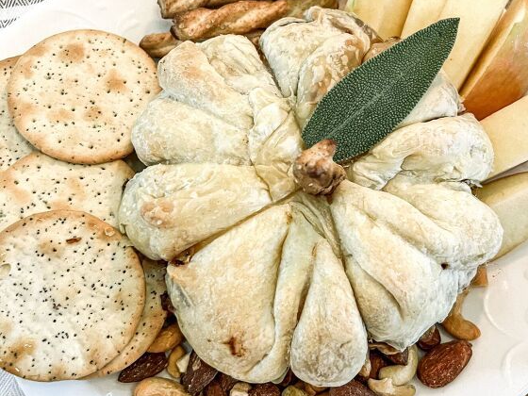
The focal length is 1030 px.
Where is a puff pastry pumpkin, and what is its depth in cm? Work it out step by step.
Location: (289, 237)
Edge pixels: (154, 101), (448, 310)
Span in pixels = sqrt((448 - 154)^2 + (310 - 101)^2) = 361 px
True span ≈ 13.2 cm
Depth = focal length * true span / span in pixels = 1030 * 13.2 / 361 = 37.7 cm
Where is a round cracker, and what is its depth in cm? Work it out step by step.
Location: (81, 95)
Edge pixels: (11, 114), (155, 73)
Span in pixels = sqrt((155 - 11)^2 + (114 - 73)^2) = 150 px
True span ≈ 6.0 cm
Depth = focal length * true span / span in pixels = 1030 * 6.0 / 150 = 41.2 cm
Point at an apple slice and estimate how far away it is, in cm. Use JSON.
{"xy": [511, 52], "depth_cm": 41.5}
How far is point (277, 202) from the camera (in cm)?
37.6
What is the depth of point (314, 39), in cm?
39.4
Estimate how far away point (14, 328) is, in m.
0.389
